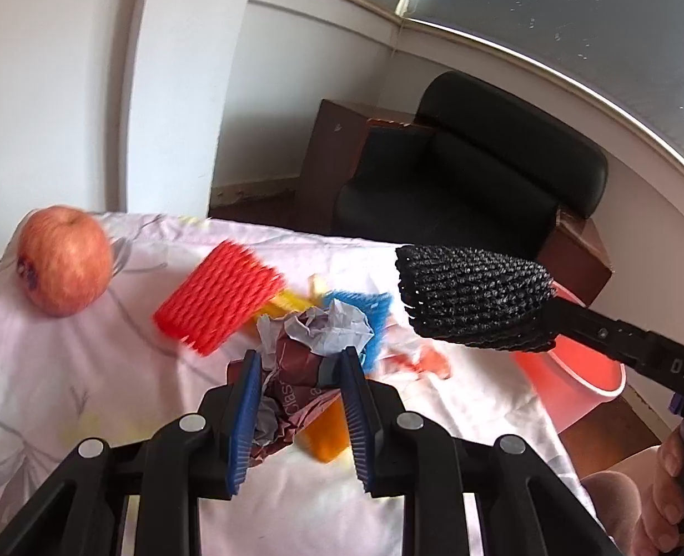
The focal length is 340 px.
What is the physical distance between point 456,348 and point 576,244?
52.2 cm

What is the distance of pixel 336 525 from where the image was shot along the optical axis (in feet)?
0.535

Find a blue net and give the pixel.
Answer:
(370, 310)

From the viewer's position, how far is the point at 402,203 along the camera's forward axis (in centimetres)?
94.0

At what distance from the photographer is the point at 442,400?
0.268 meters

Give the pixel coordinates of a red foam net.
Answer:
(219, 304)

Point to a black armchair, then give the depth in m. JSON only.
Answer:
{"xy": [471, 185], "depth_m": 1.143}

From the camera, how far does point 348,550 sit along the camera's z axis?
5.96 inches

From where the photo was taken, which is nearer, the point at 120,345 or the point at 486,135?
the point at 120,345

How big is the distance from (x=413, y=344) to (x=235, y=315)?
0.134 m

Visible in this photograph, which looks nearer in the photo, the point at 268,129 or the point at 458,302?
the point at 458,302

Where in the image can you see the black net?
(471, 304)

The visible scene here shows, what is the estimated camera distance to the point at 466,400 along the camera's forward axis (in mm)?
275

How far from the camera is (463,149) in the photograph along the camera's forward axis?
45.63 inches

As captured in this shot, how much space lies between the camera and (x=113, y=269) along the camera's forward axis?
249 mm

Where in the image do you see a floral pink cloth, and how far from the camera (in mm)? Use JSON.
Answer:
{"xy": [44, 396], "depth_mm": 146}

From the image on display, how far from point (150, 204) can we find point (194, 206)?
0.491 feet

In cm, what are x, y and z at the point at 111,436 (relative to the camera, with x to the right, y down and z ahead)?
(-13.2, 9.5, 15.1)

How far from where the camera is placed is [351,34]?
1202mm

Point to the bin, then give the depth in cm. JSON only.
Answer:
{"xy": [577, 379], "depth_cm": 27.8}

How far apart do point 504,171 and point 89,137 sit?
1.323 m

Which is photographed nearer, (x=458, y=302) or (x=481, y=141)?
(x=458, y=302)

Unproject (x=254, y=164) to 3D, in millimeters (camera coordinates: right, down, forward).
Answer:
(-355, -473, 1330)
